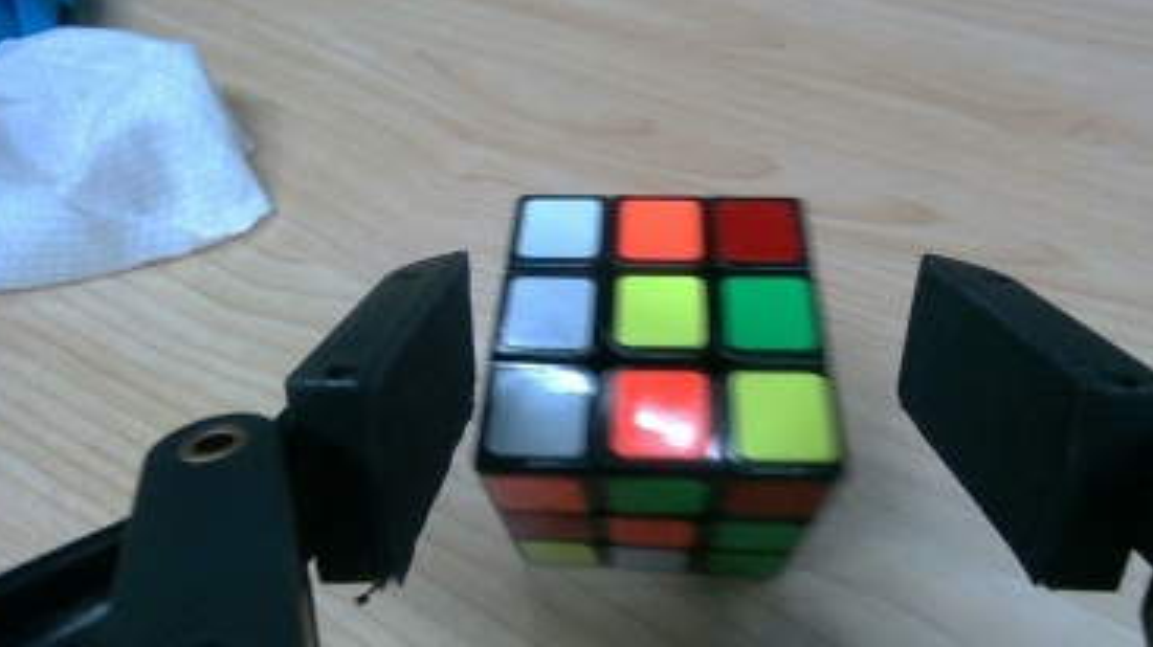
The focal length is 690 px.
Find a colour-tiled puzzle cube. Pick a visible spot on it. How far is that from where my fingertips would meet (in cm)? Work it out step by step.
Where the fingertips would meet: pixel (675, 309), depth: about 11.2 cm
Colour-tiled puzzle cube: pixel (664, 318), depth: about 9.3 cm
Forward = object depth - fingertip depth = 9.3 - 11.2 = -1.9 cm
Right of the fingertips: about -0.3 cm
Down from the fingertips: about 0.0 cm
Total distance = sqrt(forward^2 + right^2 + down^2) = sqrt((-1.9)^2 + (-0.3)^2 + 0.0^2) = 1.9 cm
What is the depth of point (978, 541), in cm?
14.6
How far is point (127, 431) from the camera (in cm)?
16.7
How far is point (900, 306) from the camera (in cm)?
18.3
